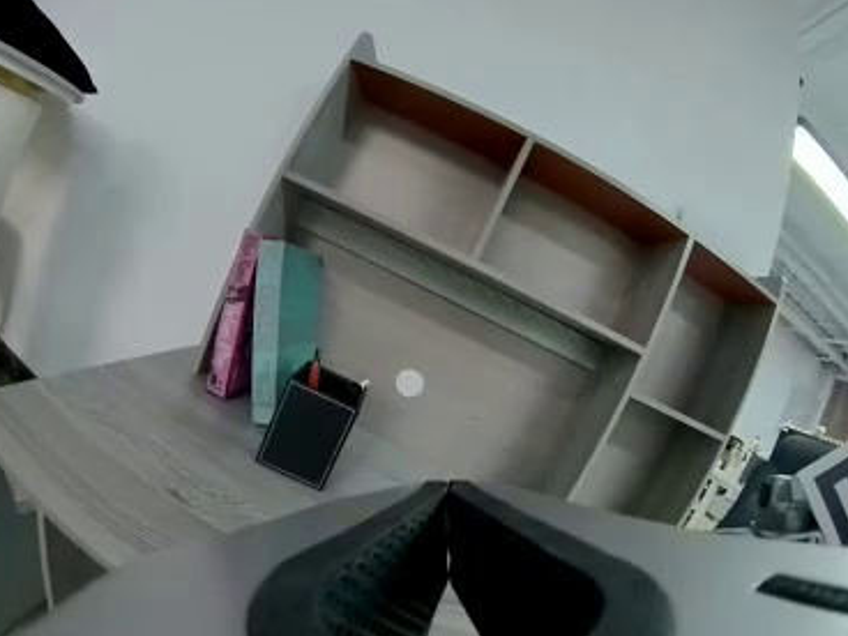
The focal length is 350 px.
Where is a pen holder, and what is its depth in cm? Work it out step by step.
Position in the image: (312, 422)
Opposite edges: (276, 409), (344, 439)
Apparent span = sqrt((344 - 276)**2 + (439 - 409)**2) = 74 px
Physical span ~ 8.3 cm
Depth = focal length * physical span / apparent span = 350 * 8.3 / 74 = 39.3 cm
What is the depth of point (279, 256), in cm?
42.4
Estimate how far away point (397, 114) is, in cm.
57.8
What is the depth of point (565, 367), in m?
0.621
